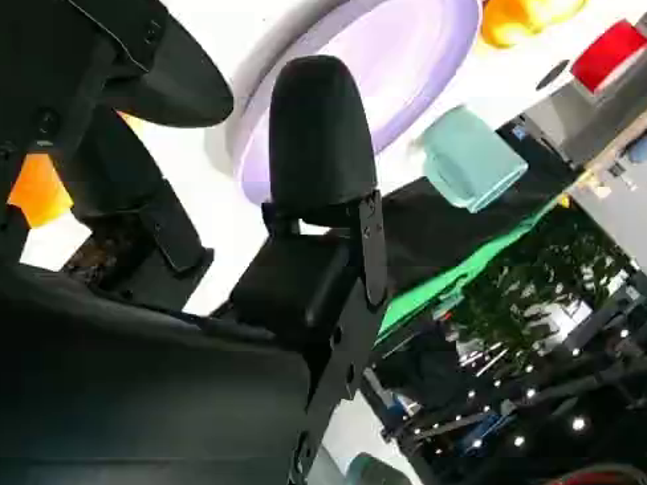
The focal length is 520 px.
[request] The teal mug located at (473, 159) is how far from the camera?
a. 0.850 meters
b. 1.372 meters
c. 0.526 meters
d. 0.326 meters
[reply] c.
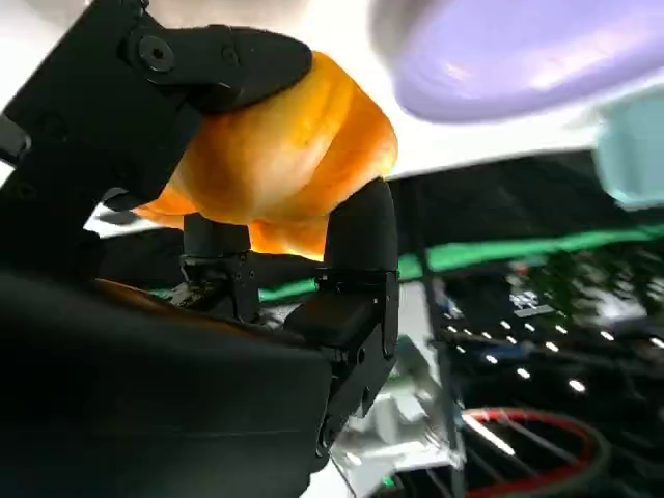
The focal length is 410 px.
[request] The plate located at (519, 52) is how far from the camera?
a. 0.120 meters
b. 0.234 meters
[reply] b.
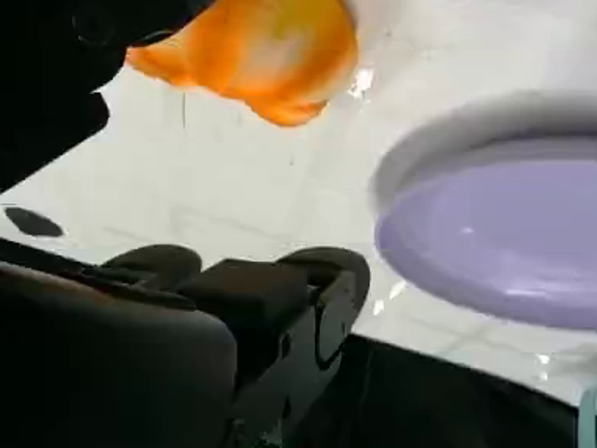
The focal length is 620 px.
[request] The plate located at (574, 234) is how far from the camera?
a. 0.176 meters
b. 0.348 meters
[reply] b.
